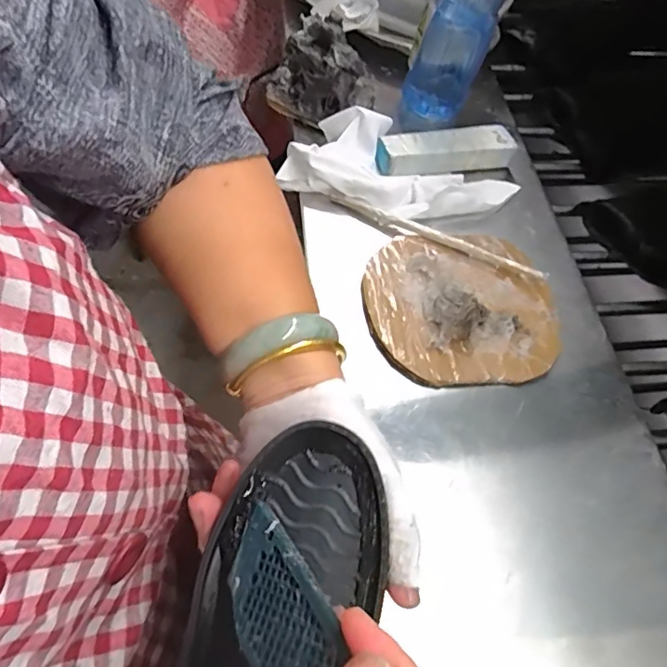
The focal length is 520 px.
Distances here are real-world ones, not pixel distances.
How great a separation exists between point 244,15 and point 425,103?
0.57 metres

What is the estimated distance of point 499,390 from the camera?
1.264 feet

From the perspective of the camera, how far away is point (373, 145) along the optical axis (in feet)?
1.59

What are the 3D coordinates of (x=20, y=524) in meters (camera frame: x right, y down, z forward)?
(-0.098, 0.060, 0.163)

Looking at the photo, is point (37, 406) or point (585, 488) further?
point (585, 488)

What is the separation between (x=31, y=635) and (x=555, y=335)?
37.2 cm

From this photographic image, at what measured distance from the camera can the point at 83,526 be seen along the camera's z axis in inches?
7.41

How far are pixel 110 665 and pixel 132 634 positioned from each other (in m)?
0.02

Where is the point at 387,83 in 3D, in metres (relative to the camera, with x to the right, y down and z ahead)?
(0.063, -0.290, 0.603)

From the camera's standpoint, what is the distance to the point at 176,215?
284 mm

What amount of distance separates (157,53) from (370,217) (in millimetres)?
251

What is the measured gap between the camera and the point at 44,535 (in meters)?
0.17

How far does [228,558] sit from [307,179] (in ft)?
1.18

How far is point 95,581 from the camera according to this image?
0.21 meters

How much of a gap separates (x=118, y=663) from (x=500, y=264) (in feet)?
1.22

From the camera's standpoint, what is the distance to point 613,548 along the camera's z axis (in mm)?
337

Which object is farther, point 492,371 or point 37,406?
point 492,371

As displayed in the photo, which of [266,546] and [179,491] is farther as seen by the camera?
[179,491]

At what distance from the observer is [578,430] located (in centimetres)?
37.4

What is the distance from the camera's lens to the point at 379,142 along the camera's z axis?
48.7 centimetres

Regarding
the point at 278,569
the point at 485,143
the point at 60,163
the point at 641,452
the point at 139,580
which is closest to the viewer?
the point at 278,569

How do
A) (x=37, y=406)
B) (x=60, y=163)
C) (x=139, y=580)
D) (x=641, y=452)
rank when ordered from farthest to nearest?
1. (x=641, y=452)
2. (x=139, y=580)
3. (x=60, y=163)
4. (x=37, y=406)

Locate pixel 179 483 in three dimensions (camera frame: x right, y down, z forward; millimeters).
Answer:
(-82, 80, 278)
